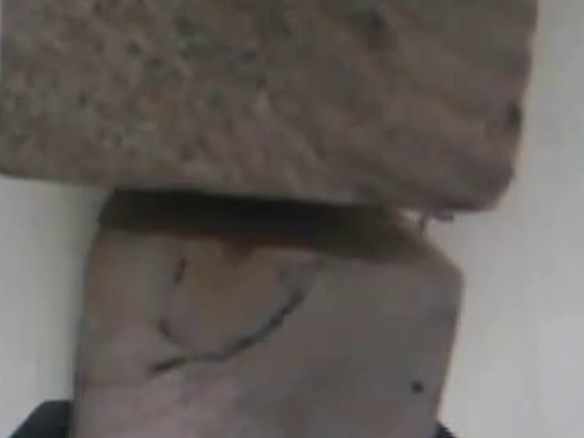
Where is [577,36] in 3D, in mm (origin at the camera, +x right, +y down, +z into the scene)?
(40, -26, 126)

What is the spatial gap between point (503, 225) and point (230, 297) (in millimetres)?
64

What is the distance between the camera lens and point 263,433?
78 millimetres

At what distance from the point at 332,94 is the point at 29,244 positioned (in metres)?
0.066

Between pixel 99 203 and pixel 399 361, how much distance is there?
58 mm

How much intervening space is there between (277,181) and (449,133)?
0.015 meters

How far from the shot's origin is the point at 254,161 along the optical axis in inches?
2.79

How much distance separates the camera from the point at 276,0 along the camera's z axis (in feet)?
0.228

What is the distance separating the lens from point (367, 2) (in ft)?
0.231

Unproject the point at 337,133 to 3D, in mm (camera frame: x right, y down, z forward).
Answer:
(4, -7, 71)

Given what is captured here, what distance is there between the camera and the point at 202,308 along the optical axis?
0.076 metres

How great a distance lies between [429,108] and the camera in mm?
72

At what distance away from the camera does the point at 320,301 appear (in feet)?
0.251

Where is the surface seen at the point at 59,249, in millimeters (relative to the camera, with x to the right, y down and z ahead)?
(-33, 4, 122)

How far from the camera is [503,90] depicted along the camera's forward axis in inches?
2.85

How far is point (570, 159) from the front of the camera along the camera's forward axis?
0.420 feet

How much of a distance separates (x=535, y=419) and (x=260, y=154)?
8.0cm

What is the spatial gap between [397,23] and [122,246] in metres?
0.029
